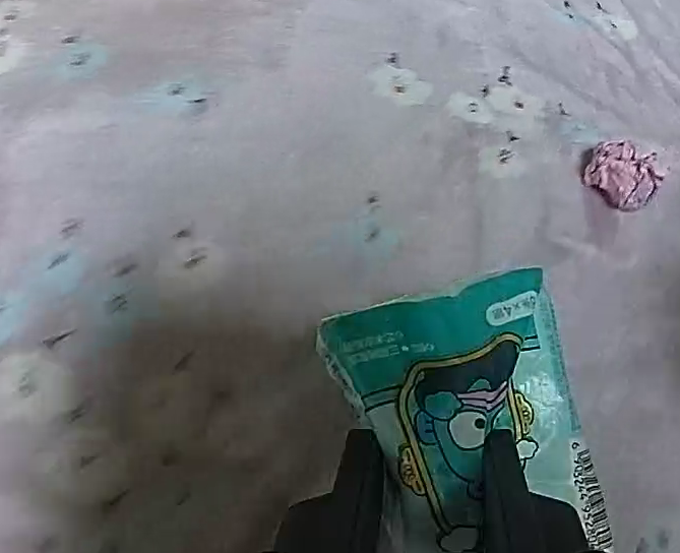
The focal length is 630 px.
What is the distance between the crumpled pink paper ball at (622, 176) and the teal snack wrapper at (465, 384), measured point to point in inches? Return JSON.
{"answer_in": 6.4}

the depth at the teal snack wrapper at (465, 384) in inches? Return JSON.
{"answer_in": 4.7}

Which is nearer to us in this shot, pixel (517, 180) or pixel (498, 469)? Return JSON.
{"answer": "pixel (498, 469)"}

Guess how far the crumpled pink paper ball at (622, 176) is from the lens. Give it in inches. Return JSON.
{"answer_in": 9.4}

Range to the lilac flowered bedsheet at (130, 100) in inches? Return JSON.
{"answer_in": 8.7}

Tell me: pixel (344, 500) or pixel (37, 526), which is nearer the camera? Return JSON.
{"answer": "pixel (344, 500)"}

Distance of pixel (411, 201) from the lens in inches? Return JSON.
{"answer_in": 8.5}

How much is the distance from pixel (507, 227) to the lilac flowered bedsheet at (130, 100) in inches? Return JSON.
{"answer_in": 5.8}

